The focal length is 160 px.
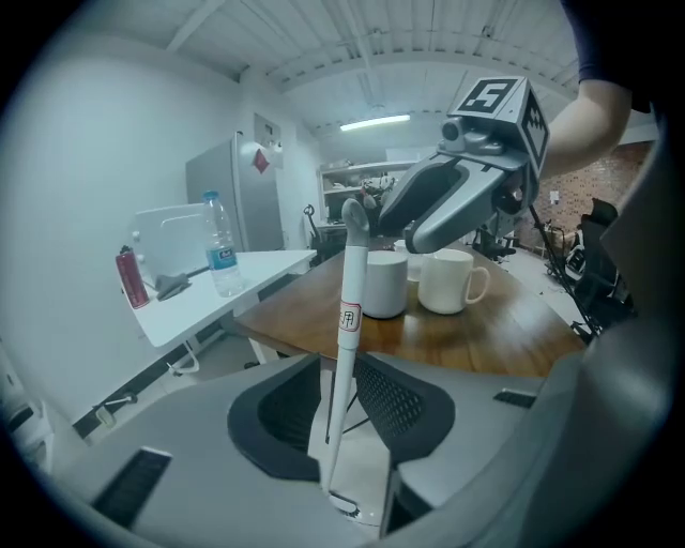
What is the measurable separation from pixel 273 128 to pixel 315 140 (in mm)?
1820

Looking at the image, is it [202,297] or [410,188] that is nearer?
[410,188]

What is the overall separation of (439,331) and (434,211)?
0.585 feet

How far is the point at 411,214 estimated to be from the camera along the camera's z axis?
0.557ft

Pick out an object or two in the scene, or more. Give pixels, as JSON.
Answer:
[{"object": "broom handle", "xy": [345, 333]}]

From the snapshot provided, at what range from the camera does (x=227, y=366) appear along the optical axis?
91.4 centimetres

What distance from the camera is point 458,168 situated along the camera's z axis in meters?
0.116

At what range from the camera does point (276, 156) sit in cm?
166.0

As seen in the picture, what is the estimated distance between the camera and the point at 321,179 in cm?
313.3

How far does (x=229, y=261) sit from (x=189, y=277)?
34.8cm

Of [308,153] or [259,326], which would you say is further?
[308,153]

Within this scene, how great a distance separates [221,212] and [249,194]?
2.753 ft

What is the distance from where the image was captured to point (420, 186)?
6.18 inches

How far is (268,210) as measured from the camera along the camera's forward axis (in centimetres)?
117.8

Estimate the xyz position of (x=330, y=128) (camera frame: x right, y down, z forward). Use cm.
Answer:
(-15.8, -310.2, 294.0)

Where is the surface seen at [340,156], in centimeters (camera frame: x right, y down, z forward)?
(8.1, -249.6, 320.5)

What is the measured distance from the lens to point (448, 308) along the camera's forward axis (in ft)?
0.722

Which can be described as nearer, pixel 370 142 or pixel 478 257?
pixel 478 257
